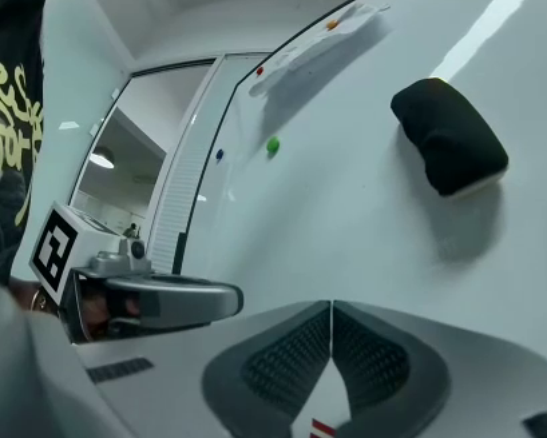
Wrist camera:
Operator: Which is farther out, the point at x=237, y=226 or the point at x=292, y=251?
Options: the point at x=237, y=226 | the point at x=292, y=251
Robot: the point at x=237, y=226
Operator: What is the depth value of the point at x=249, y=52?
Options: 122.5cm | 64.7cm
Robot: 122.5cm
Operator: In terms of distance from the camera, does the point at x=339, y=64 exceed the point at x=256, y=50?
Options: Yes | No
Robot: No
